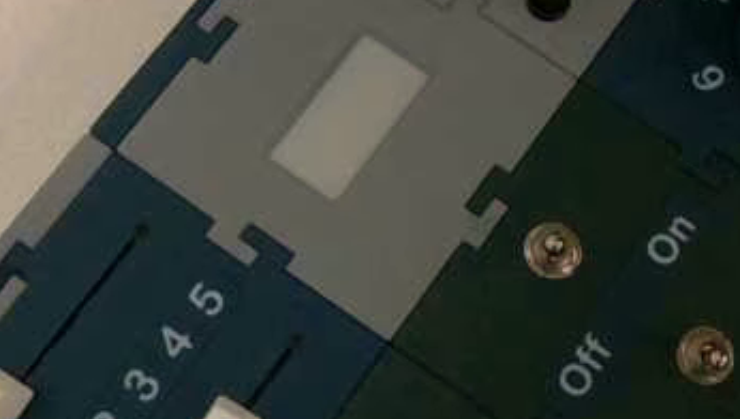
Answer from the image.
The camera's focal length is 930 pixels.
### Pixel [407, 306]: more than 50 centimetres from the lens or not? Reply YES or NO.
NO.

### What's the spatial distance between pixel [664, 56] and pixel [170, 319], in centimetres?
16.6 centimetres.

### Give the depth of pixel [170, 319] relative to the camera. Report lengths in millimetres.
265 millimetres.

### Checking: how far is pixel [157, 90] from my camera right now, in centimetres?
28.6 centimetres.

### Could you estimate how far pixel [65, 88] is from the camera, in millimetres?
379 millimetres.

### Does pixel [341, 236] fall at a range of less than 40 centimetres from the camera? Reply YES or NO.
YES.

